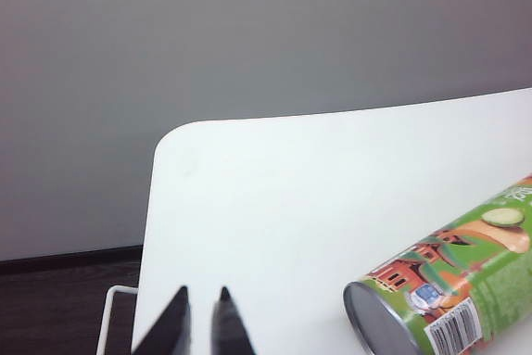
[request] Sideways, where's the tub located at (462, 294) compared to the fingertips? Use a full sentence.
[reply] Centering the tool tip on the tub calls for a sideways translation of 0.125 metres to the right.
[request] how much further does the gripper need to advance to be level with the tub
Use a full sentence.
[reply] Looking down the gripper's axis, the fingertips are behind the tub by 0.092 metres.
